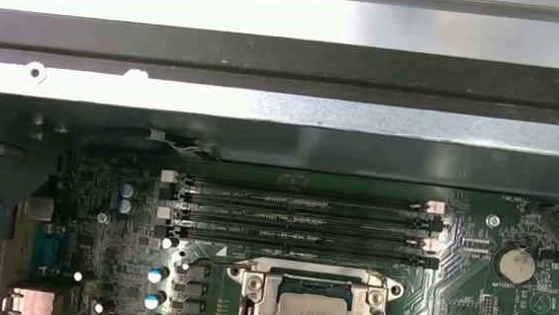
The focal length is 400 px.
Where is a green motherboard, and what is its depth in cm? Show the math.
Position in the image: (464, 261)
Edge pixels: (70, 297), (558, 306)
Apparent size = √((558 − 70)² + (306 − 297)²) = 488 px
True size ≈ 28.3 cm
Distance from the camera = focal length × true size ÷ apparent size = 400 × 28.3 ÷ 488 = 23.2 cm
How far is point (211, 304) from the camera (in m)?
0.234
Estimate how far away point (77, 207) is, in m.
0.237
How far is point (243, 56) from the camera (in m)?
0.087
